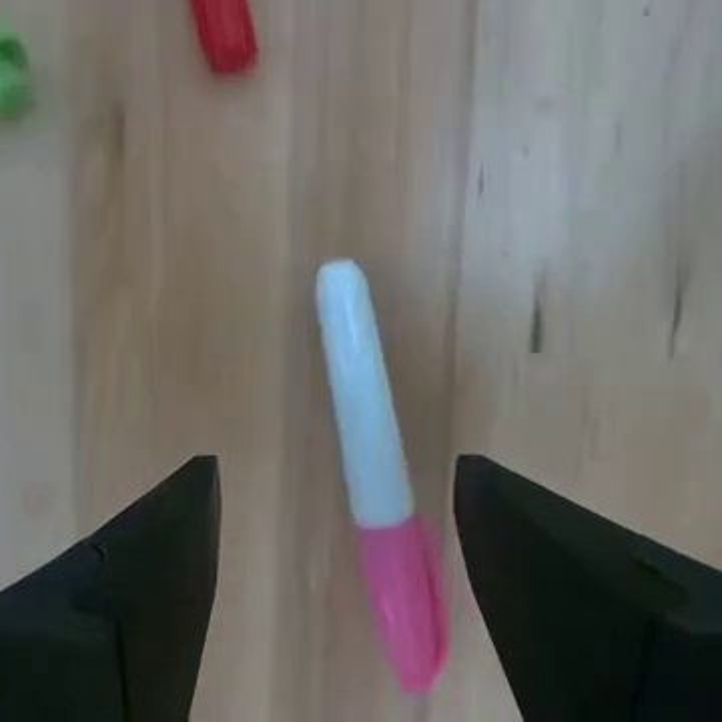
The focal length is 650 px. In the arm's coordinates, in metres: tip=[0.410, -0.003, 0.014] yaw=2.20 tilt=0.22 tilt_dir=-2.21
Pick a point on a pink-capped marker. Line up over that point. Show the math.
Pink-capped marker: at (372, 482)
Spot straight below the gripper: (335, 451)
Error right in the picture ≈ 0.007 m
Error up in the picture ≈ -0.005 m
Picture right, in the arm's axes = (cos(yaw), sin(yaw)) = (cos(2.20), sin(2.20)) = (-0.589, 0.808)
Picture up, in the arm's axes = (-sin(yaw), cos(yaw)) = (-0.808, -0.589)
Move = error right · picture right + error up · picture up = 0.007 · (-0.589, 0.808) + (-0.005) · (-0.808, -0.589) = (0.000, 0.009) m
Target = tip + move = (0.410, -0.003) + (0.000, 0.009) = (0.410, 0.006) m
Length of the move = √(0.000² + 0.009²) = 0.009 m
Already lined up (within 0.02 m)? 0.009 < 0.02, so yes
